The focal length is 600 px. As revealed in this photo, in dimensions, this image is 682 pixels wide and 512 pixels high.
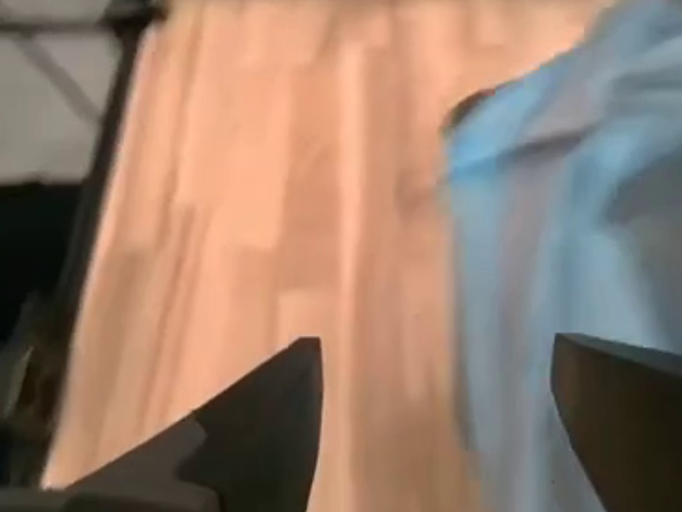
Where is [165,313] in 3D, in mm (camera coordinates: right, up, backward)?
(-123, -40, -431)

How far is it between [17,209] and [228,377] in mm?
266

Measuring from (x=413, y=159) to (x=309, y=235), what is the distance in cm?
11.0

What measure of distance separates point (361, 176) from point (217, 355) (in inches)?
7.12

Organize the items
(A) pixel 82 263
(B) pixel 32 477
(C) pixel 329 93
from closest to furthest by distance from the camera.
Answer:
(B) pixel 32 477
(A) pixel 82 263
(C) pixel 329 93

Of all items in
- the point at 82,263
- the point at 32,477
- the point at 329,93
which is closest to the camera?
the point at 32,477

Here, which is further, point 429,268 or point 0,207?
point 0,207

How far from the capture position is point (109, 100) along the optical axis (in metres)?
0.536

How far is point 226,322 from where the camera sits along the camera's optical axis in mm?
425

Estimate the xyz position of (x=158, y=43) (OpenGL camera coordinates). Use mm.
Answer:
(-171, 200, -572)

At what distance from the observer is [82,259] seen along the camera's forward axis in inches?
17.99

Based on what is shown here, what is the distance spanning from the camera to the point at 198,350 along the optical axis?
1.365 ft

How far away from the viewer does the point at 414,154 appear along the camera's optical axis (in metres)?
0.493

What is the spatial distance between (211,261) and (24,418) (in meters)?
0.156

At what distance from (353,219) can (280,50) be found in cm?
20.0

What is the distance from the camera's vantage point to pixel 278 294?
1.424ft

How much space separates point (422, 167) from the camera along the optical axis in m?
0.486

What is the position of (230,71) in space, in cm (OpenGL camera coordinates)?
(-10.0, 16.8, -55.0)

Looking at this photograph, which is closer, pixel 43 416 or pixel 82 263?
pixel 43 416

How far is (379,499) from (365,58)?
0.382m

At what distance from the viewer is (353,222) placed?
0.462m

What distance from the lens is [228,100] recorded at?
532 mm

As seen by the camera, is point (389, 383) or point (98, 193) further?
point (98, 193)
